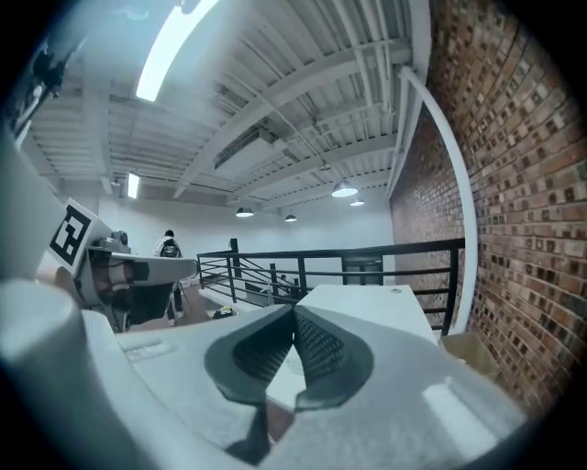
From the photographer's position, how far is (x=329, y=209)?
663.7 cm

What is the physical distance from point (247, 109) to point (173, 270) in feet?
7.110

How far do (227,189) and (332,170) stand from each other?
347.6cm

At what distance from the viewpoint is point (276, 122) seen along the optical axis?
1.879 m

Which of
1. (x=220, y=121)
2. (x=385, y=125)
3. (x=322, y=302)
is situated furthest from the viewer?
(x=385, y=125)

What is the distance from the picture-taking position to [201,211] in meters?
4.059

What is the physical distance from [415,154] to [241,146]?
2825 millimetres

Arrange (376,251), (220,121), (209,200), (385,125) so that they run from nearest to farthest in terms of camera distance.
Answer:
(376,251)
(220,121)
(385,125)
(209,200)

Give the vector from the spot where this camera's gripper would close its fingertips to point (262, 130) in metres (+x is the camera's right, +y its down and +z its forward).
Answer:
(-0.516, -1.709, 1.764)

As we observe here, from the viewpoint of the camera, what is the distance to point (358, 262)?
6.512 m

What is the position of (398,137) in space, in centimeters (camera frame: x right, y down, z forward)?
(164.7, -157.2, 164.7)

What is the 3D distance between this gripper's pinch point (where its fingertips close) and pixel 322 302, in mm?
695

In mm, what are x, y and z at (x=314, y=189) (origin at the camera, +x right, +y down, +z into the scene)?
(709, -1761, 5187)

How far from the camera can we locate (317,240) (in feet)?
22.820

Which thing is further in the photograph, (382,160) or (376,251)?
(382,160)

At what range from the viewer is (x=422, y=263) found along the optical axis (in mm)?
1939

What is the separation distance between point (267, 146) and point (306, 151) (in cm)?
115.5

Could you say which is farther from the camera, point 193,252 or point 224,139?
point 193,252

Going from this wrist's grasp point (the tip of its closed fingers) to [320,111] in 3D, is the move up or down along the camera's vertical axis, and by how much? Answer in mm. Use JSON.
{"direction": "up", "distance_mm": 1978}

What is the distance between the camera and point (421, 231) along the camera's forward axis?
195.5cm

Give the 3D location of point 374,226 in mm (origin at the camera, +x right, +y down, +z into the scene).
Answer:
(3517, -396, 5706)

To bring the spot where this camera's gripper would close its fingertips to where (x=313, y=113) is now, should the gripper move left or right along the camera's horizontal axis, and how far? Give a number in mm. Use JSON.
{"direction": "right", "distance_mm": 280}

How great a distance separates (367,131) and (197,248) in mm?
5407

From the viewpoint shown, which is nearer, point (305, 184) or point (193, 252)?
point (193, 252)

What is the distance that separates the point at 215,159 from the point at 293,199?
3516mm

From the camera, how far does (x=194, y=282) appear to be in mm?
3601

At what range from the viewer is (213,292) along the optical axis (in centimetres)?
268.7
